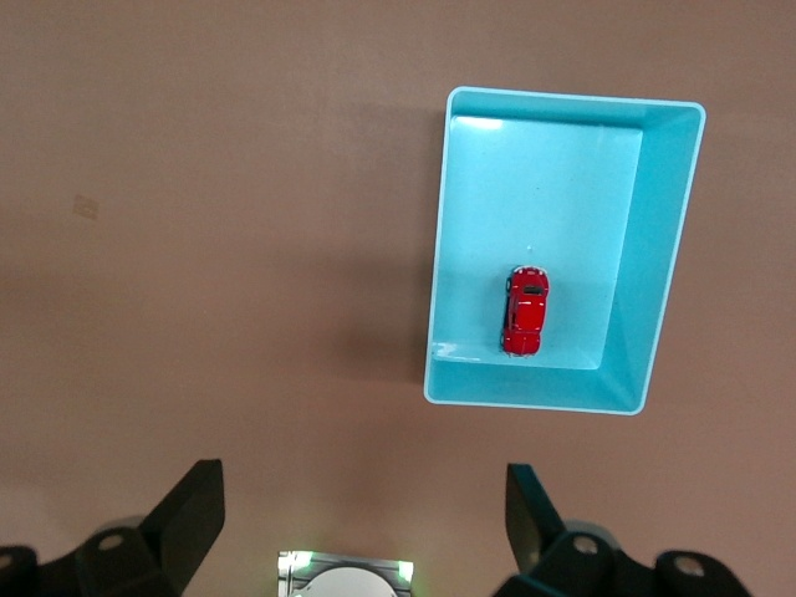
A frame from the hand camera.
Query: Compute the x-y correction (gripper frame, no approach) needed to point the gripper at the blue box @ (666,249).
Result: 28 cm right and 7 cm up in the gripper's frame.
Query: Along the approach axis, how far is the blue box ahead of the jaws?
Result: Around 33 cm to go.
